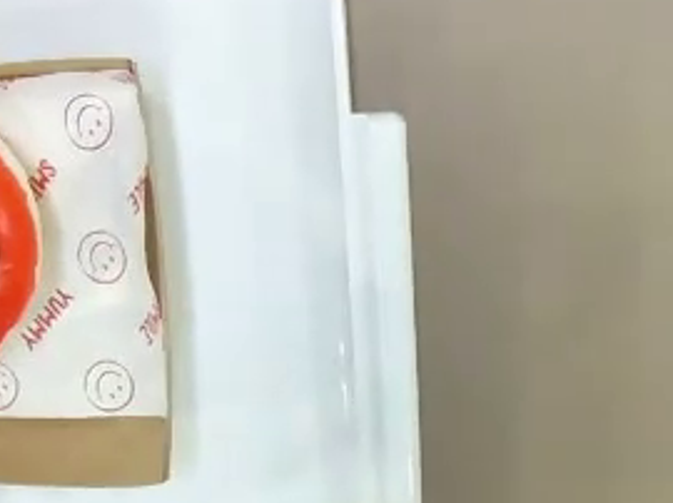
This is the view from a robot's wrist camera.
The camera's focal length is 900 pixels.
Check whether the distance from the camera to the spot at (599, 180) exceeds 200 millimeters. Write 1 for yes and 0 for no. 1
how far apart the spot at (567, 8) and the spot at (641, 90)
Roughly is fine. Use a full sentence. distance from the spot at (567, 8) to the spot at (641, 90) is roughly 35 millimeters
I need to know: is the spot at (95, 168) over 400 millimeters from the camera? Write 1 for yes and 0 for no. 0
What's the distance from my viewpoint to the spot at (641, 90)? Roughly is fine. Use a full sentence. The z-distance from the camera to the spot at (641, 90) is 271 millimeters.
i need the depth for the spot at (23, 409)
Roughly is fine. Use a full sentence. The camera sees the spot at (23, 409) at a depth of 304 millimeters.
